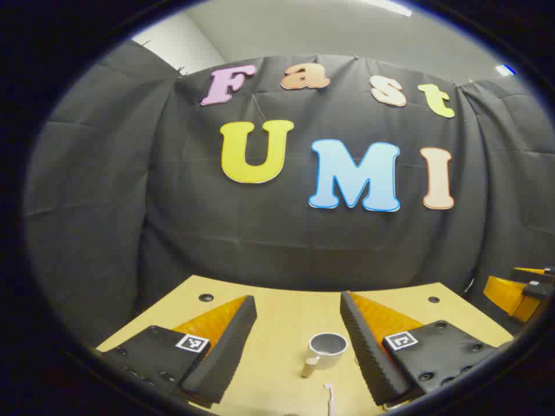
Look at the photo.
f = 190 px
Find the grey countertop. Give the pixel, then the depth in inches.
no grey countertop in view
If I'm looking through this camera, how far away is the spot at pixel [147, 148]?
35.2 inches
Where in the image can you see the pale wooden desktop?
[281, 323]
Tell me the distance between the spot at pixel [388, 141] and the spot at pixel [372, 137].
3.8 inches
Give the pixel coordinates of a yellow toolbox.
not in frame
